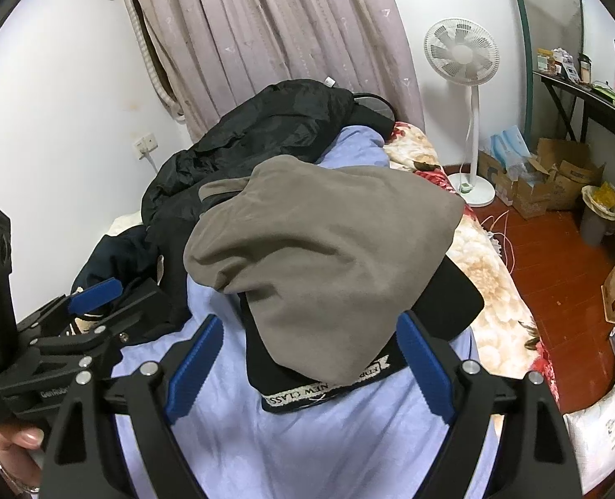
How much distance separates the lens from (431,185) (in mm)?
318

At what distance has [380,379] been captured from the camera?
0.260m

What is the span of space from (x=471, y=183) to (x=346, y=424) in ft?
4.485

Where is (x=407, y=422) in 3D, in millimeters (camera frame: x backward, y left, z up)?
(-218, -110, -191)

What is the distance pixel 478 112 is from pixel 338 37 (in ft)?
2.398

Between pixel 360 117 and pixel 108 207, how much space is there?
1045 mm

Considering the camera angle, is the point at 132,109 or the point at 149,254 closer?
the point at 149,254

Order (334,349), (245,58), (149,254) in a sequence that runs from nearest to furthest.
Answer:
(334,349)
(149,254)
(245,58)

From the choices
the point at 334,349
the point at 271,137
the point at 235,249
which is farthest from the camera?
the point at 271,137

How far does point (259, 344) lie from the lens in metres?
0.284

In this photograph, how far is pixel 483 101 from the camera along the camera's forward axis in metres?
0.902

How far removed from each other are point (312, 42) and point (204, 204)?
987 mm

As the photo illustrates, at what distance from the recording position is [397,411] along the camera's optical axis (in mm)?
230

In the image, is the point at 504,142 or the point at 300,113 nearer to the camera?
the point at 300,113

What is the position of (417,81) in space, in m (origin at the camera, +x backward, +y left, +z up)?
(-0.867, -0.482, 0.743)

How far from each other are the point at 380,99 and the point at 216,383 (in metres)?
1.218

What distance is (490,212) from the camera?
1.019 meters

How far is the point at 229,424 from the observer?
0.892 ft

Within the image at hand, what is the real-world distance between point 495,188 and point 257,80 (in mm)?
1335

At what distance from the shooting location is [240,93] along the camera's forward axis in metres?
1.001

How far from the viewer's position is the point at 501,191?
3.387 feet

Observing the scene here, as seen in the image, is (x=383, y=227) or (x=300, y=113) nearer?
(x=383, y=227)

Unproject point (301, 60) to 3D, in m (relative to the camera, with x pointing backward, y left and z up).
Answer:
(-0.903, 0.028, 0.838)
